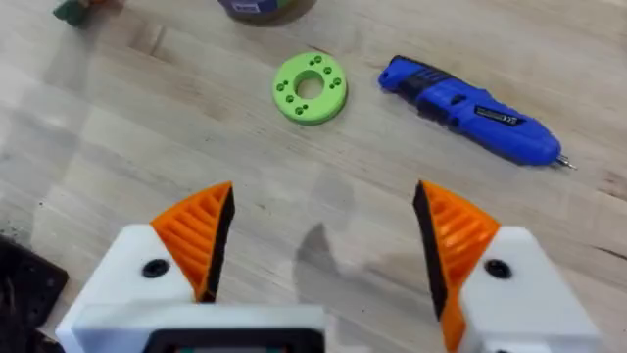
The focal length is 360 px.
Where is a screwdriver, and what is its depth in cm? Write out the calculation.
Pixel: (458, 104)
Endpoints: (386, 68), (571, 163)
Size in pixels = sqrt((571 - 386)^2 + (163 - 68)^2) = 208 px
True size ≈ 23.1 cm
Distance from the camera = focal length * true size / size in pixels = 360 * 23.1 / 208 = 40.0 cm
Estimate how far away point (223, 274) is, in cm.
41.5
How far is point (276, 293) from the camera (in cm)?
40.4
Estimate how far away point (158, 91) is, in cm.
47.2
